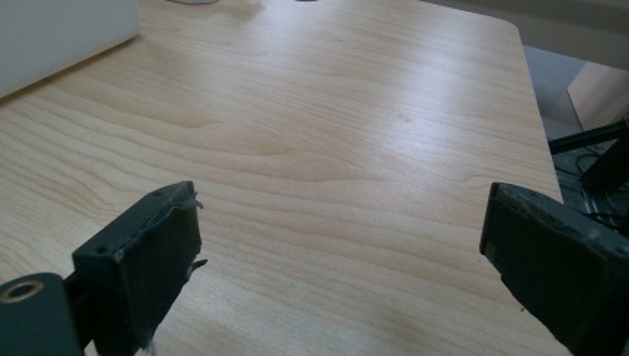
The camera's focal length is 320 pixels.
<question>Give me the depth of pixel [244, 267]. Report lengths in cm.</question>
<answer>14.5 centimeters.</answer>
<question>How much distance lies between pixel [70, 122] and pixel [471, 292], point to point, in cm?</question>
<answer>25.0 centimeters.</answer>
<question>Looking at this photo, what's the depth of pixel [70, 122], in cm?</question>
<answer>20.4 centimeters.</answer>
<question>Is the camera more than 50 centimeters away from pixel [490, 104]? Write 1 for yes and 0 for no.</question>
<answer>0</answer>
